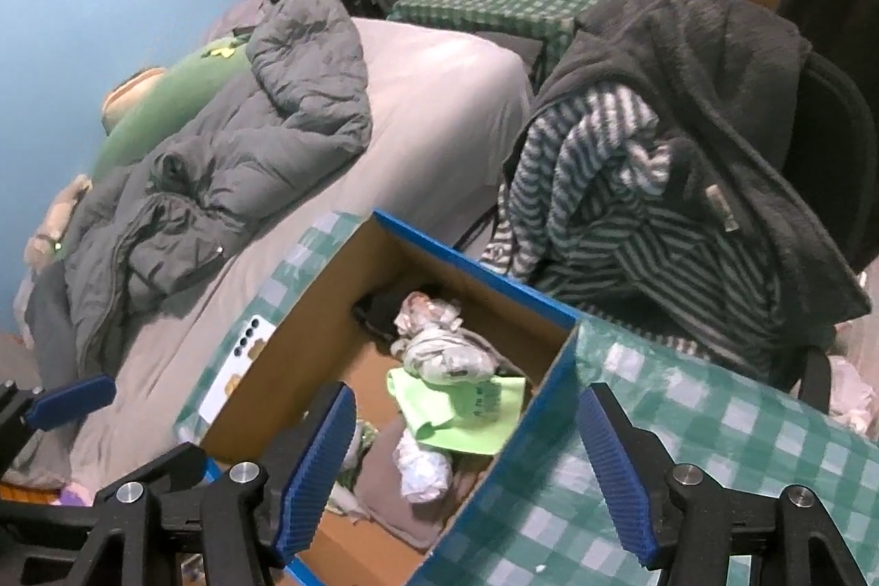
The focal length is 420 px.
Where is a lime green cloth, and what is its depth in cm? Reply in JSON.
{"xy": [468, 416], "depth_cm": 34.0}
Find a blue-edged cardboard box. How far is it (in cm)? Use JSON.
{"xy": [355, 567], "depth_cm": 33.2}
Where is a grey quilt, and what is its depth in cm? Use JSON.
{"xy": [165, 220], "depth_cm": 81.5}
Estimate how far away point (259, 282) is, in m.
0.85
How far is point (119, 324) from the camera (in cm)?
84.6
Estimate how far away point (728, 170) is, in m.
0.39
